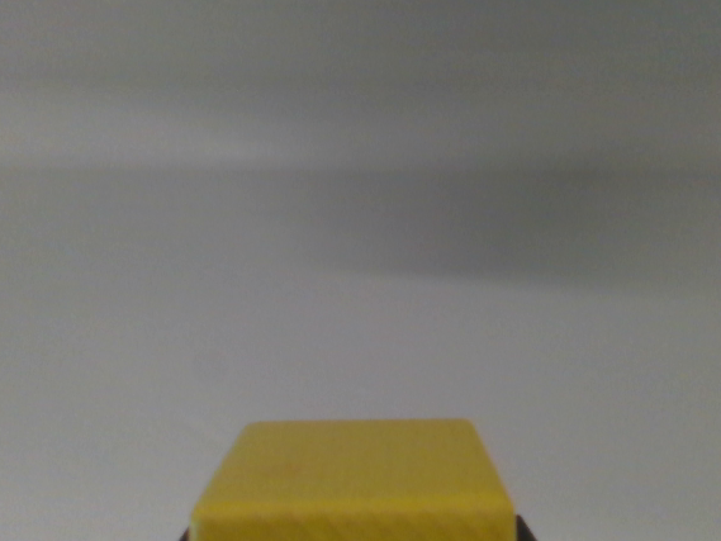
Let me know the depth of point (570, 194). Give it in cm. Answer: 24.9cm
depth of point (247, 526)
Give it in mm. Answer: 100mm
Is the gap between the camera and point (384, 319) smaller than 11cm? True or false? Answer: False
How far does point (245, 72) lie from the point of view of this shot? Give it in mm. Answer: 249mm
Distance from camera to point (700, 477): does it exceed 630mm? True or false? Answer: False
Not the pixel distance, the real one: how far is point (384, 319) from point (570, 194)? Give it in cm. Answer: 7.2cm
